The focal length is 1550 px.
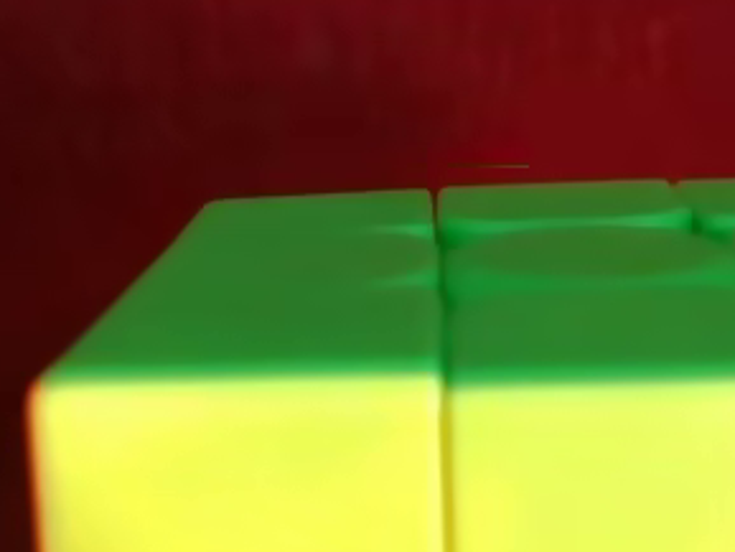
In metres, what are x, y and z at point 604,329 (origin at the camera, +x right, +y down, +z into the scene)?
(0.012, 0.003, 0.076)

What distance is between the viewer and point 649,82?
174mm

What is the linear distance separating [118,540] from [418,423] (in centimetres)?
1.4

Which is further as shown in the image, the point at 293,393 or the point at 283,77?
the point at 283,77

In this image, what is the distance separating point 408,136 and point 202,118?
0.023 meters

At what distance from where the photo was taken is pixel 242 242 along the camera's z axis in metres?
0.103

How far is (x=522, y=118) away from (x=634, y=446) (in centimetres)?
11.0

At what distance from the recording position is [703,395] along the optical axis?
67 millimetres

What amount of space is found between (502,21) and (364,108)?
0.72 inches

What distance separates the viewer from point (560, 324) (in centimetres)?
7.7

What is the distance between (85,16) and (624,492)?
120mm

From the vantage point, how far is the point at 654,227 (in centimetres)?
10.3

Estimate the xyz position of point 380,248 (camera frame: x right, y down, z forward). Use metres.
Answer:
(0.001, -0.002, 0.099)

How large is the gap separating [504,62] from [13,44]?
5.3cm

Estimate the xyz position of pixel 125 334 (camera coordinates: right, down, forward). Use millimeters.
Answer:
(-12, 3, 77)

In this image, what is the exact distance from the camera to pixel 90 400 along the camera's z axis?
0.069 m

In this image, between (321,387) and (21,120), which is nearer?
(321,387)

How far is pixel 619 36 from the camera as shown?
174 mm

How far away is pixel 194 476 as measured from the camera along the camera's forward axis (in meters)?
0.070

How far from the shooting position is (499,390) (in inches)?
2.68

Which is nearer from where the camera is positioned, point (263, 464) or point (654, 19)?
point (263, 464)
